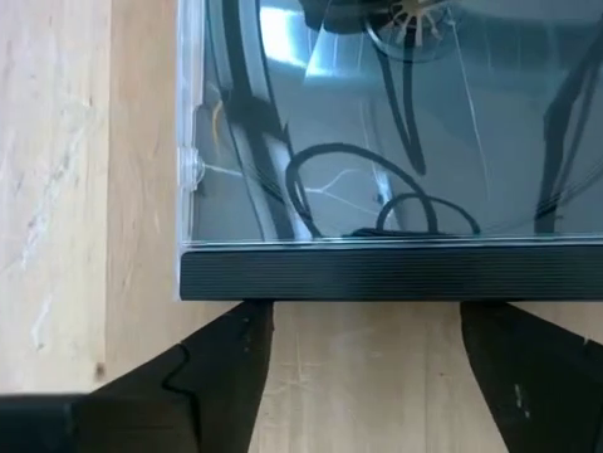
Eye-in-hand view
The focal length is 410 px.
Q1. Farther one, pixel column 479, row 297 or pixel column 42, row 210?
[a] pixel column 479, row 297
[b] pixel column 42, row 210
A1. b

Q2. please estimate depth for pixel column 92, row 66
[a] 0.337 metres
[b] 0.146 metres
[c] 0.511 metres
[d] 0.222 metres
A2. b

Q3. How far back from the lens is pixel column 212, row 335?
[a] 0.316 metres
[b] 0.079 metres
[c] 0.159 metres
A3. b

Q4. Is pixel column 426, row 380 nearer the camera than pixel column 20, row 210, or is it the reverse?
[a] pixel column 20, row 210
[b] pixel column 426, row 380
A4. b

